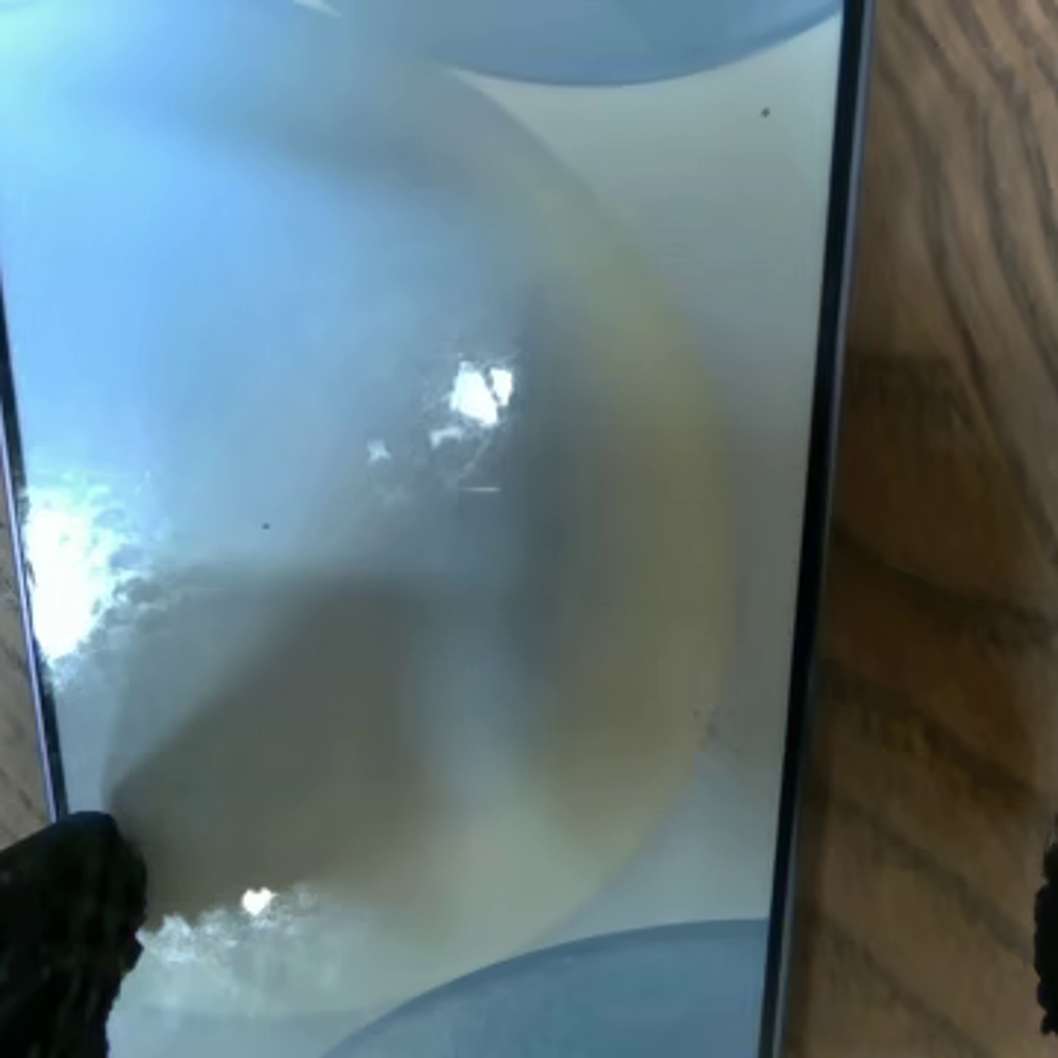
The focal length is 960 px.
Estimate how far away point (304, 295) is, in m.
0.090
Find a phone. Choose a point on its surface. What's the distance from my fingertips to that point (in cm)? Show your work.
Where the fingertips would meet: at (593, 868), depth ≈ 9.5 cm
Phone: at (412, 245), depth ≈ 9.0 cm
Forward = object depth − fingertip depth = 9.0 − 9.5 = -0.5 cm
Right of the fingertips ≈ -1.7 cm
Down from the fingertips ≈ -6.0 cm
Straight-line distance = √(forward² + right² + down²) = √((-0.5)² + (-1.7)² + (-6.0)²) = 6.3 cm
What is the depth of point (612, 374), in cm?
9.4
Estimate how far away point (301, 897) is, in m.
0.106
